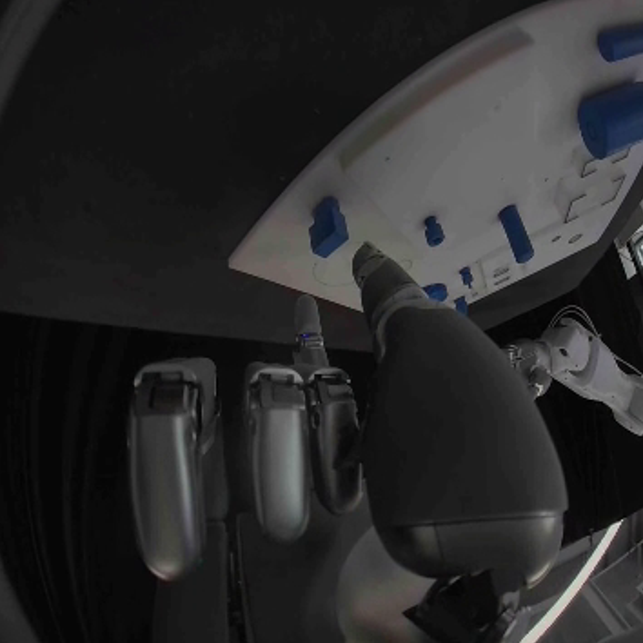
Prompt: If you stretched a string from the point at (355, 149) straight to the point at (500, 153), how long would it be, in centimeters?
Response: 9.0 centimeters

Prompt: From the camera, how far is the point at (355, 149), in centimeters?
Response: 11.2 centimeters

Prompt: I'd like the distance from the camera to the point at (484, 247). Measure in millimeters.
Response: 229 millimeters

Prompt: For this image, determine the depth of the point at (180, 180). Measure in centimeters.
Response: 12.3 centimeters

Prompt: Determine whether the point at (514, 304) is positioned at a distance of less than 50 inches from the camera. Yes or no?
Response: yes

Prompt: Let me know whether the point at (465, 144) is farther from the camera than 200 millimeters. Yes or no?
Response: no

